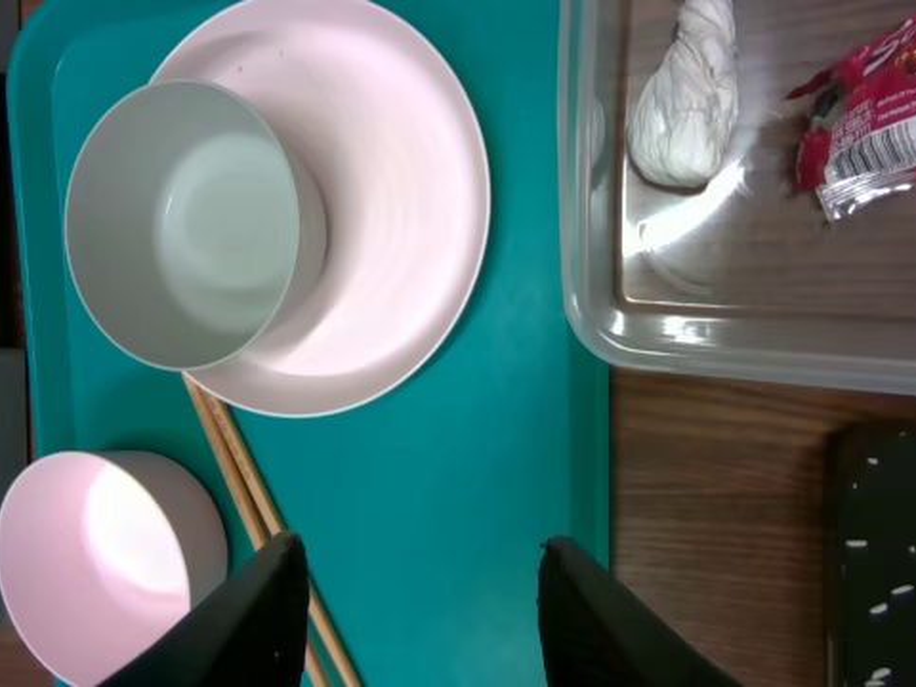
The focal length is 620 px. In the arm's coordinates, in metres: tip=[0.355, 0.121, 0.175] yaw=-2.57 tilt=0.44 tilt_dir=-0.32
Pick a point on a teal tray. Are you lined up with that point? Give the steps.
Teal tray: pixel (428, 483)
Going straight down, the gripper lands at: (541, 385)
Error right in the picture ≈ -0.052 m
Error up in the picture ≈ -0.049 m
Picture right, in the arm's axes = (cos(yaw), sin(yaw)) = (cos(-2.57), sin(-2.57)) = (-0.841, -0.541)
Picture up, in the arm's axes = (-sin(yaw), cos(yaw)) = (0.541, -0.841)
Move = error right · picture right + error up · picture up = -0.052 · (-0.841, -0.541) + (-0.049) · (0.541, -0.841) = (0.017, 0.069) m
Target = tip + move = (0.355, 0.121) + (0.017, 0.069) = (0.372, 0.190) m
Distance to move = √(0.017² + 0.069²) = 0.071 m
Lined up (within 0.02 m)? 0.071 ≥ 0.02, so no
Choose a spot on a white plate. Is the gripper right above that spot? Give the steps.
White plate: pixel (355, 92)
Going straight down, the gripper lands at: (541, 385)
Error right in the picture ≈ -0.085 m
Error up in the picture ≈ 0.130 m
Picture right, in the arm's axes = (cos(yaw), sin(yaw)) = (cos(-2.57), sin(-2.57)) = (-0.841, -0.541)
Picture up, in the arm's axes = (-sin(yaw), cos(yaw)) = (0.541, -0.841)
Move = error right · picture right + error up · picture up = -0.085 · (-0.841, -0.541) + 0.130 · (0.541, -0.841) = (0.142, -0.063) m
Target = tip + move = (0.355, 0.121) + (0.142, -0.063) = (0.497, 0.058) m
Distance to move = √(0.142² + (-0.063)²) = 0.155 m
Lined up (within 0.02 m)? 0.155 ≥ 0.02, so no
